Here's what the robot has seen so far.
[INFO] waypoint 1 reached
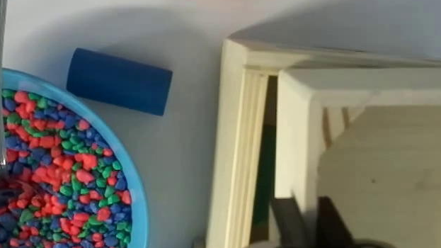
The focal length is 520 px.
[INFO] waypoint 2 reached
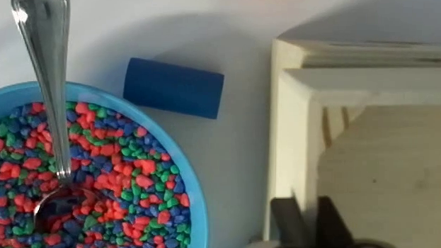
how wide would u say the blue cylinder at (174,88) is 30 millimetres
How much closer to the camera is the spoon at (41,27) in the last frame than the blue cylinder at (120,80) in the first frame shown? 83 millimetres
